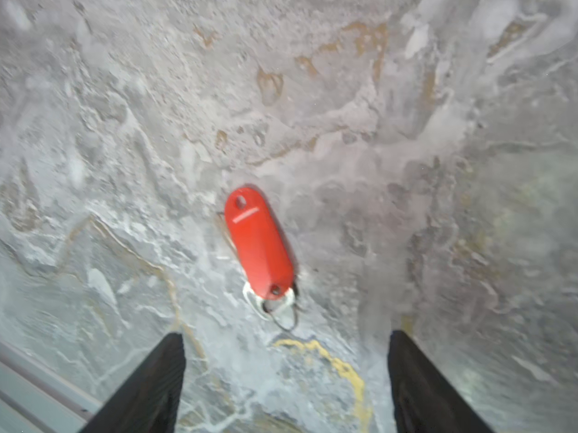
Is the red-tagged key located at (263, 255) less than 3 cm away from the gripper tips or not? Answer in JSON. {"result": false}
